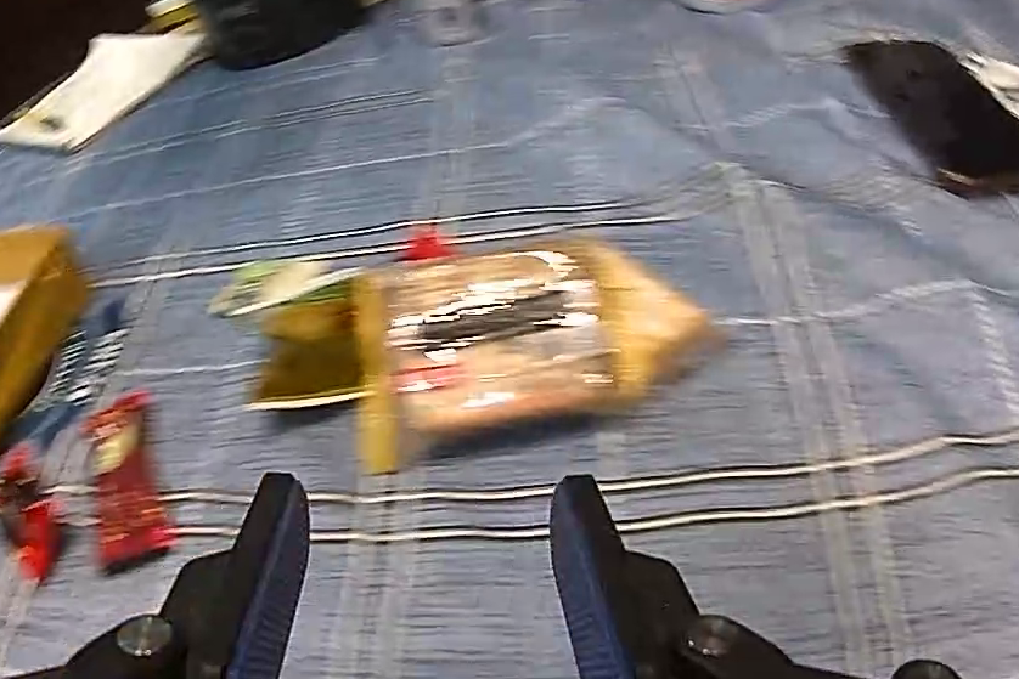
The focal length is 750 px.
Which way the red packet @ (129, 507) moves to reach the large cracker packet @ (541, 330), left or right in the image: right.
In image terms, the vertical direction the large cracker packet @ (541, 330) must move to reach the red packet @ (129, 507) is down.
